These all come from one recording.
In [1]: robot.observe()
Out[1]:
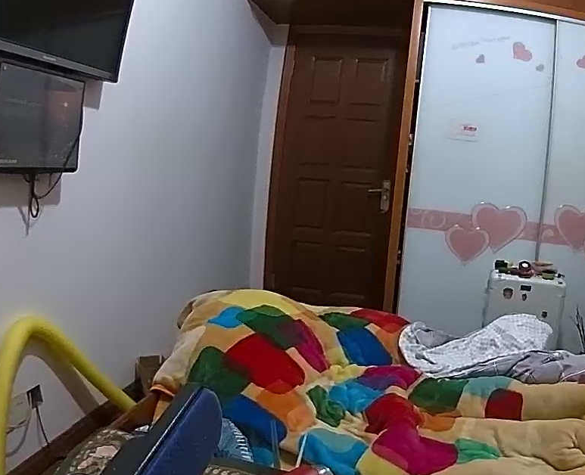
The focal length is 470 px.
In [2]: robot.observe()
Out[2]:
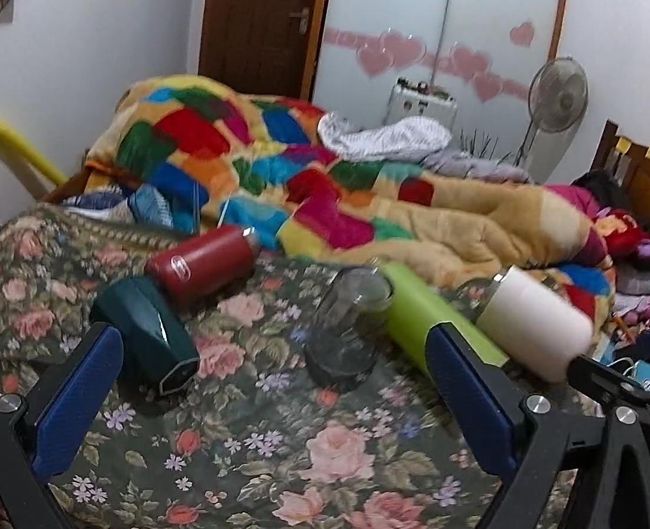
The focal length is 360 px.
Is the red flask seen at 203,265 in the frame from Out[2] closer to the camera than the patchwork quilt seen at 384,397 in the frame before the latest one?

Yes

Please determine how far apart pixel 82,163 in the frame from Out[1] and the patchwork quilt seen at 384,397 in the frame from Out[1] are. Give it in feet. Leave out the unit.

4.2

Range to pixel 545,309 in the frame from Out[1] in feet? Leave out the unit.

6.1

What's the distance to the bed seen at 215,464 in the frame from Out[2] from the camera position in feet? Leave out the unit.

0.8

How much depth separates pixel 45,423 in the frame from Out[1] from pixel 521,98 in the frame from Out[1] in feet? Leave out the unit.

2.5

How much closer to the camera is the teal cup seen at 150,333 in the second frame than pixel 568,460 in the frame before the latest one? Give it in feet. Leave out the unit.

1.4

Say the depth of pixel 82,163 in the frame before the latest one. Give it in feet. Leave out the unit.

5.0

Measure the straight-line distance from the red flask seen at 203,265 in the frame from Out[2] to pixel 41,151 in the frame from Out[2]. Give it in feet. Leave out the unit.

4.5

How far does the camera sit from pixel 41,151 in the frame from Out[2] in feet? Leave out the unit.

3.7

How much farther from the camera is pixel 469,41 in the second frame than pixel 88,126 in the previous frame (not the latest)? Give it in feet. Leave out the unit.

0.8

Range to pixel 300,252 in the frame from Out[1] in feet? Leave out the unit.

10.4

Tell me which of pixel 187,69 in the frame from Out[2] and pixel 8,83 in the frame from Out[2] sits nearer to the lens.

pixel 8,83 in the frame from Out[2]

